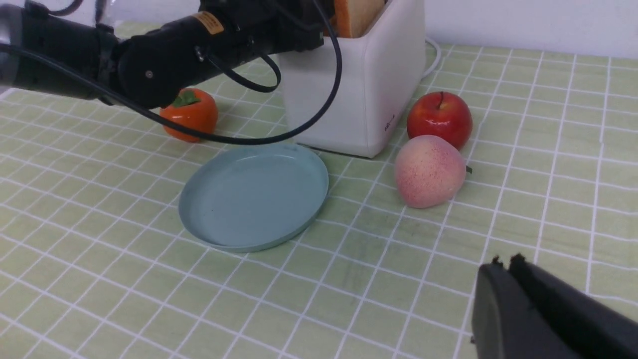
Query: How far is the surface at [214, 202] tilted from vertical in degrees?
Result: 86 degrees
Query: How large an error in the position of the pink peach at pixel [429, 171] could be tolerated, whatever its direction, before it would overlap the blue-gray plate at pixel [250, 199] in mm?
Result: 90 millimeters
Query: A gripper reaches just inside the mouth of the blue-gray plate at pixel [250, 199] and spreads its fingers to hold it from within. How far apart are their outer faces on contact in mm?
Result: 176 millimeters
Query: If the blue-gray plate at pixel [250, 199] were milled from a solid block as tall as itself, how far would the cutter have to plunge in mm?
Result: 14 millimeters
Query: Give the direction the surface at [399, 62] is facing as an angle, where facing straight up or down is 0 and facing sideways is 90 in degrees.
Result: 90 degrees
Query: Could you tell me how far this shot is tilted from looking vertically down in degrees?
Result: 48 degrees
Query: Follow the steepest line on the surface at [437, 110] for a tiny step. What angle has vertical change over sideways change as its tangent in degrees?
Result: 18 degrees
